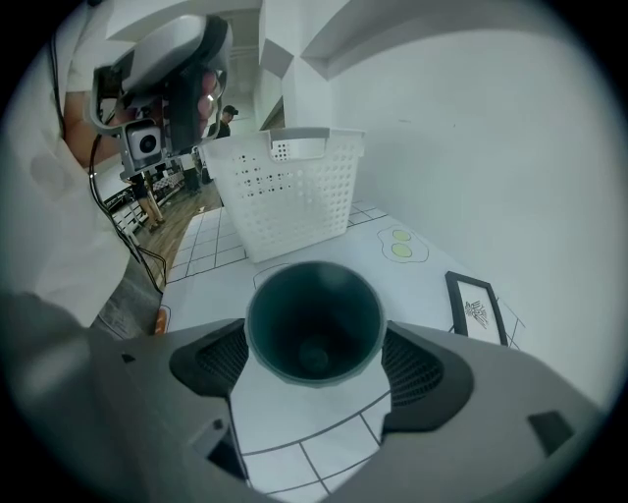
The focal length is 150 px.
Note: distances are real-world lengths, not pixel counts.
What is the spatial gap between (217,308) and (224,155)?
0.755ft

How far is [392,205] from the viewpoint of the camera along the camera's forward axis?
0.447 meters

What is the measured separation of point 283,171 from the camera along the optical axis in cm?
19.6

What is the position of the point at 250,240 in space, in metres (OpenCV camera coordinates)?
(-0.109, -0.014, 0.247)

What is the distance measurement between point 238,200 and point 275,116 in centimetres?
306.1

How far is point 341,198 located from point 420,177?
274mm

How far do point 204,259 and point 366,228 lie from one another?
1.359ft

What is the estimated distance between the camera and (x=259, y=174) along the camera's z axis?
18.5 cm

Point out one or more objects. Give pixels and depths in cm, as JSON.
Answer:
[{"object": "basket", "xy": [294, 187], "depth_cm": 22.2}]

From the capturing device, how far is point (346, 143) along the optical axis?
0.205 metres

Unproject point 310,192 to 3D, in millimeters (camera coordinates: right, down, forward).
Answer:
(-3, -95, 240)

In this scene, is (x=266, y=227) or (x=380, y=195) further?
(x=380, y=195)

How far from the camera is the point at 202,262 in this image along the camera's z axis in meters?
0.290

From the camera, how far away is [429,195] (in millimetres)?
328

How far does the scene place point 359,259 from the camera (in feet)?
0.960

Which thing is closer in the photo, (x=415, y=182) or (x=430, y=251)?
(x=430, y=251)

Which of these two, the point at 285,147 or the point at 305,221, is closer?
the point at 305,221

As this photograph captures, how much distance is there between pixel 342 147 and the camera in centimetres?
20.8
